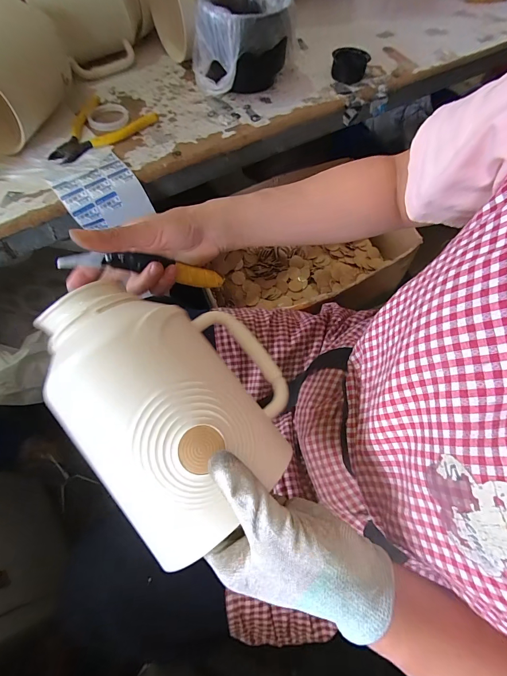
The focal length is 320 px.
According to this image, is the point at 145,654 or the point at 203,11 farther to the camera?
the point at 145,654

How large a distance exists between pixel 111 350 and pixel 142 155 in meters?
0.39

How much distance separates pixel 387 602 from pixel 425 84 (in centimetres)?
88.6

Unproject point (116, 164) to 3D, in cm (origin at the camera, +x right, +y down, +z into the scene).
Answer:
(-20.2, -25.5, 47.7)

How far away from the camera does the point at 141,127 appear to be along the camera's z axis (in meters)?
0.52

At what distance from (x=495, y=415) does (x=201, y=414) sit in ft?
0.59

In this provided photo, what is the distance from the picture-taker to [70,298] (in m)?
0.26

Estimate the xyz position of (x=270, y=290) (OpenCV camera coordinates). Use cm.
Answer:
(3.8, -10.4, 71.3)

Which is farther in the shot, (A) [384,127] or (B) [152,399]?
(A) [384,127]

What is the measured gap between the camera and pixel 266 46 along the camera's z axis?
0.51 m

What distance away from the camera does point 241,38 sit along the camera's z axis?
486 millimetres

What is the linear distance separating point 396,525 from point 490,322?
17.2 cm

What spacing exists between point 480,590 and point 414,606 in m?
0.05

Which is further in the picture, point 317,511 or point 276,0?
point 276,0

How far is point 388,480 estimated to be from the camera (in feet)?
0.88

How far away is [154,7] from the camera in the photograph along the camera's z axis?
0.62 meters

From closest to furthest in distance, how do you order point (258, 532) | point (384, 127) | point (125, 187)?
point (258, 532) → point (125, 187) → point (384, 127)

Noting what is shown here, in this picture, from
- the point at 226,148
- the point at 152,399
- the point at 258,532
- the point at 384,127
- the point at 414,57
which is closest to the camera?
the point at 258,532

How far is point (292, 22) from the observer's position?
531mm

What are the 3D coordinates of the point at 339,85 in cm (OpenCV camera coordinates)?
(16.1, -47.1, 60.6)

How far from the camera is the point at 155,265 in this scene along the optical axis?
1.107 feet

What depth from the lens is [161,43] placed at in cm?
67.4

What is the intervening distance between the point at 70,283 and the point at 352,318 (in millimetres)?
377
